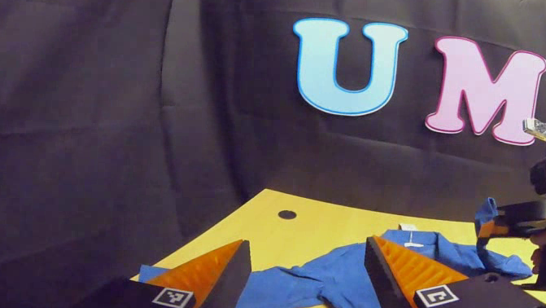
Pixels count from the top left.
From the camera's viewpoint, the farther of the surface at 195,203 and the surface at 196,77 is the surface at 195,203.
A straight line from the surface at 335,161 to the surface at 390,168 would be 17.8 centimetres long.
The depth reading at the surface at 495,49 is 47.6 centimetres.
